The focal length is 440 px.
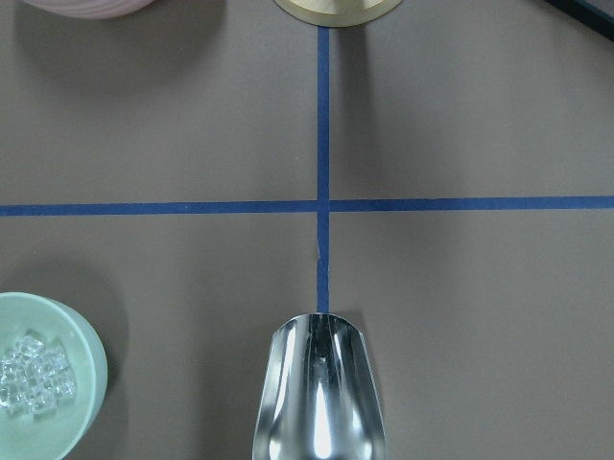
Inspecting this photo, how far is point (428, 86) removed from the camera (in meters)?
0.38

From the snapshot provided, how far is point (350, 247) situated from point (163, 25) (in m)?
0.26

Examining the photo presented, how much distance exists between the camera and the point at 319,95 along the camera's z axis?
1.263ft

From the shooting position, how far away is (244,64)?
393 mm

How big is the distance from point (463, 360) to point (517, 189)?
0.15m

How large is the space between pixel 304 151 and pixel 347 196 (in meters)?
0.05

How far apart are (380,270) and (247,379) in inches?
5.64

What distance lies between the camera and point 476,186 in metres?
0.37

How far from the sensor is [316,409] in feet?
1.10

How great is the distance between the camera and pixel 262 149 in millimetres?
385

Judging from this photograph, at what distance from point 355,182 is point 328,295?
98mm

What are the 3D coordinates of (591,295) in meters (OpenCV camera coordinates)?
(0.225, 0.053, 0.351)

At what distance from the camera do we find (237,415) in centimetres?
36.9

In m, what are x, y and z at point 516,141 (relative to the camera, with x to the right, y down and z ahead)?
(0.172, -0.072, 0.367)

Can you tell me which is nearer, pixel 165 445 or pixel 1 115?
pixel 165 445

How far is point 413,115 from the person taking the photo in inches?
14.81

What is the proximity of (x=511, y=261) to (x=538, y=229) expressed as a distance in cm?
3.4

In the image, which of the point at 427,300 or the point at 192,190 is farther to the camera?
the point at 192,190

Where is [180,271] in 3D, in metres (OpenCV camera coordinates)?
(-0.110, 0.037, 0.383)

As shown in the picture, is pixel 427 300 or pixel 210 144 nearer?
pixel 427 300

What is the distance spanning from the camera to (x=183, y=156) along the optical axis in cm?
39.1
